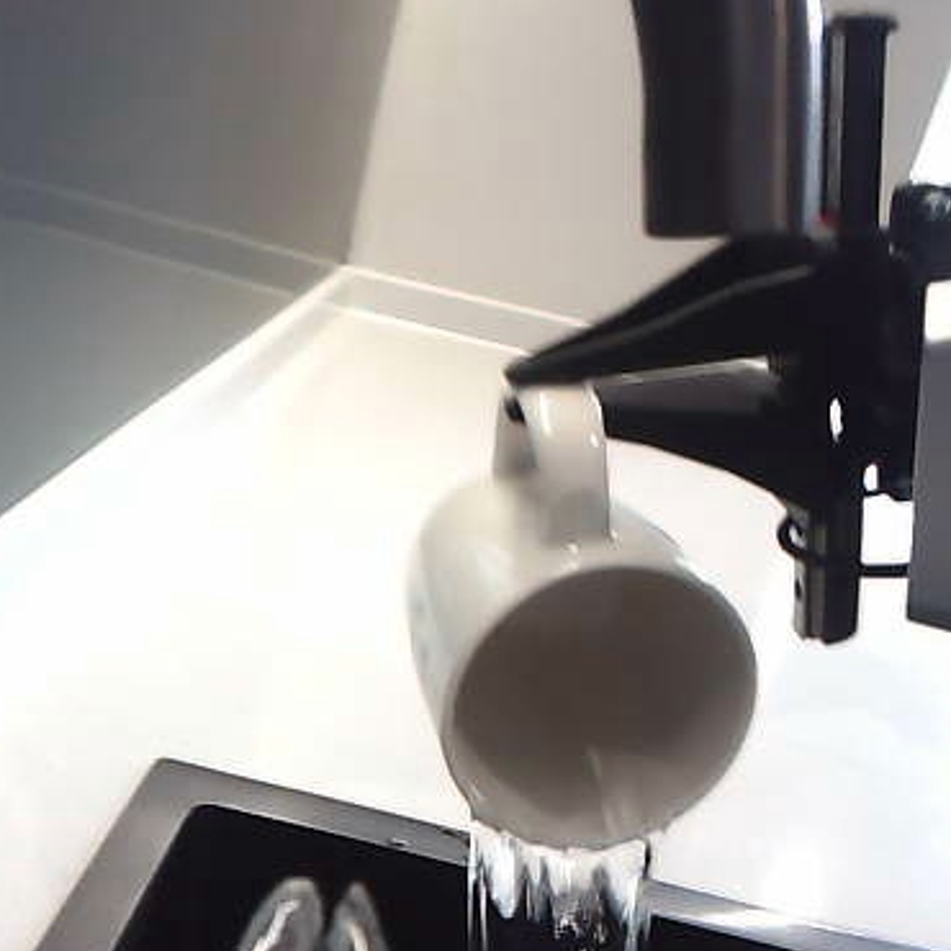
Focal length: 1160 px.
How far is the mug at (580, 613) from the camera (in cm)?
31.0
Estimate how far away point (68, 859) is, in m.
0.45
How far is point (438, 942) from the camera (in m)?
0.48
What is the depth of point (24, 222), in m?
0.55
